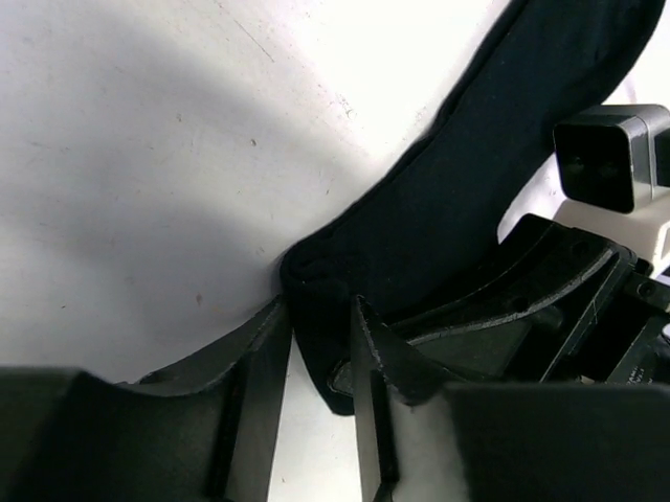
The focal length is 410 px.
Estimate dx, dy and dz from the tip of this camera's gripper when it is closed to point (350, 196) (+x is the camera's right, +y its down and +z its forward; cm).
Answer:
(1.2, -3.9, 0.2)

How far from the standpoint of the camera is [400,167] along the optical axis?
163mm

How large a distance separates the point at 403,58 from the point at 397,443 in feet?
0.418

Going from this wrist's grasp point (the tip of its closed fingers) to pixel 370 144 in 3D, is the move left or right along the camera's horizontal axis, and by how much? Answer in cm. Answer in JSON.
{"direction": "right", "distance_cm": 1.9}

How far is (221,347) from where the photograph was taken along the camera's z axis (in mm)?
92

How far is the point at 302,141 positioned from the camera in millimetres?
128

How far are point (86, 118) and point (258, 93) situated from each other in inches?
1.70

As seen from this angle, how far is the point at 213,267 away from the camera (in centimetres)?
12.7

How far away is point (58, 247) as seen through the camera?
9.7 cm

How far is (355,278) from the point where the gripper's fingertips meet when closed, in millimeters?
22

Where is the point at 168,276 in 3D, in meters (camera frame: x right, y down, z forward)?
(-0.048, 0.007, 0.119)

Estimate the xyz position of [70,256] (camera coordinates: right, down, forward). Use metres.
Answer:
(-0.065, 0.001, 0.100)

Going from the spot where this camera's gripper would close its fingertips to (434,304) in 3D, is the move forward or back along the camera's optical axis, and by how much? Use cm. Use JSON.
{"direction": "forward", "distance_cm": 3.7}

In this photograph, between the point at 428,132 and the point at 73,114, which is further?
the point at 428,132

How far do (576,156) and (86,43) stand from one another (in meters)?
0.201

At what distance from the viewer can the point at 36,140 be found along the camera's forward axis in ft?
0.283

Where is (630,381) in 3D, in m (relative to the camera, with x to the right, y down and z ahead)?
(0.129, 0.055, 0.175)

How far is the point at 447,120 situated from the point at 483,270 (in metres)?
0.072

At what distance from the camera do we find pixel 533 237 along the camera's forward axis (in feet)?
0.610

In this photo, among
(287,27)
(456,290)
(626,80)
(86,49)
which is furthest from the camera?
(626,80)

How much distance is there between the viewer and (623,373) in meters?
0.166

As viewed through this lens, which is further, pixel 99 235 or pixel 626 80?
pixel 626 80

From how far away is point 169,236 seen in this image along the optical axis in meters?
0.114

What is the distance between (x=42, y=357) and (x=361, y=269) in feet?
0.353

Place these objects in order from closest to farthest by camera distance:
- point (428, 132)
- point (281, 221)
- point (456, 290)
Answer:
point (281, 221), point (428, 132), point (456, 290)

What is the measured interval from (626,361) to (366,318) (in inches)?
4.77

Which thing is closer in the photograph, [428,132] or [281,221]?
[281,221]
